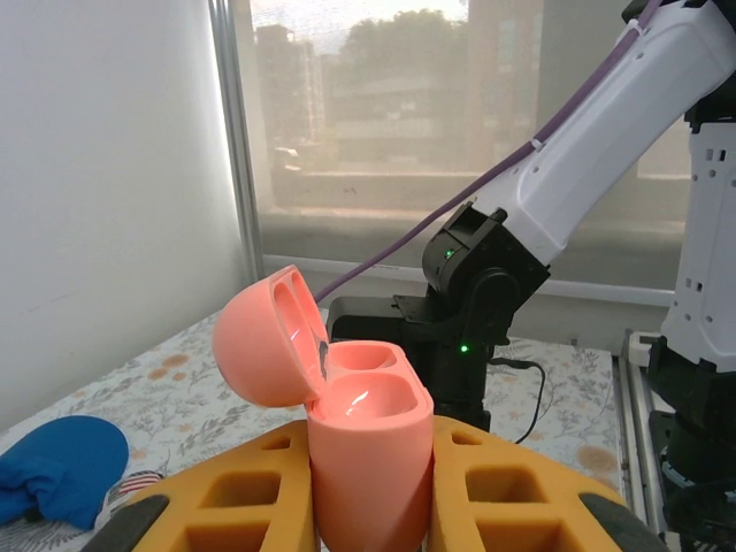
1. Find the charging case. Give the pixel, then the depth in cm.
368,443, 6.6 cm
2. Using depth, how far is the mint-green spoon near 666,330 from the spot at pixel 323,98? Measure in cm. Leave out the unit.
Can't see any mint-green spoon.
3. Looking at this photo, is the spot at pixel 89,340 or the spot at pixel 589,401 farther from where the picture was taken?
spot at pixel 89,340
